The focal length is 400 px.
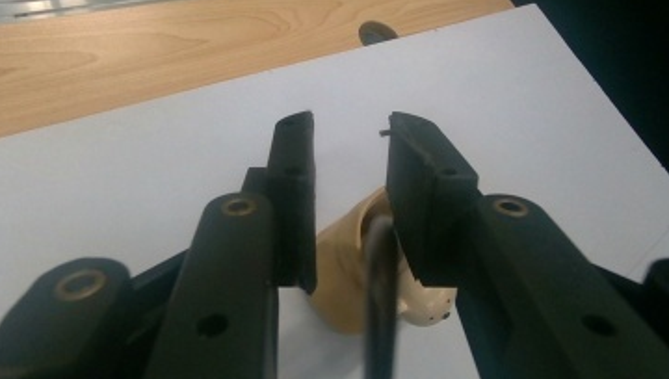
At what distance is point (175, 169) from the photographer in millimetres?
256

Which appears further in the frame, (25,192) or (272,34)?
(272,34)

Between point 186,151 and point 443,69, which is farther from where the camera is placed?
point 443,69

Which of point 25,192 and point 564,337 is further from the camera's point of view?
point 25,192

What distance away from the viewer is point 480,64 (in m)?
0.42

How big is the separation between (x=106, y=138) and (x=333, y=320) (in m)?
0.18

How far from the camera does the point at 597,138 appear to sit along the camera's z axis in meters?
0.45

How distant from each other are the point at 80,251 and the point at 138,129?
0.277 feet

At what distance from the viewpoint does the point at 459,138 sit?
0.37m

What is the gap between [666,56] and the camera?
0.77 m

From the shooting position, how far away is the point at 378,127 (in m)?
0.34

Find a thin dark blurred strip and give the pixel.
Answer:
[380,316]

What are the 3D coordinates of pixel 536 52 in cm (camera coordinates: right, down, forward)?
(23.4, -15.9, 47.0)

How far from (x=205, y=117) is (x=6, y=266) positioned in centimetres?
14.2

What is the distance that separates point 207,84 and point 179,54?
33mm

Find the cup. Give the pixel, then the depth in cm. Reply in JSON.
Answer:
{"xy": [346, 261], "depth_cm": 20.6}

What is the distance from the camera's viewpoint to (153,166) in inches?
9.91

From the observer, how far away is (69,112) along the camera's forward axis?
0.863 ft

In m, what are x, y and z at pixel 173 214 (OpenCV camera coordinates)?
(-0.098, 0.015, 0.244)
